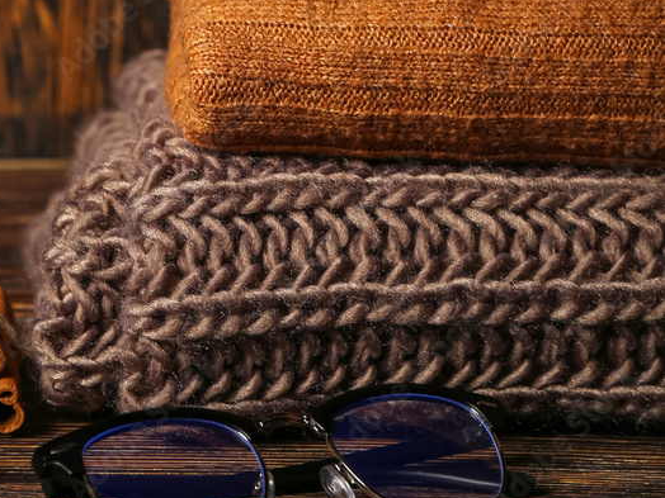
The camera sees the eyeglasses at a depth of 493 millimeters.
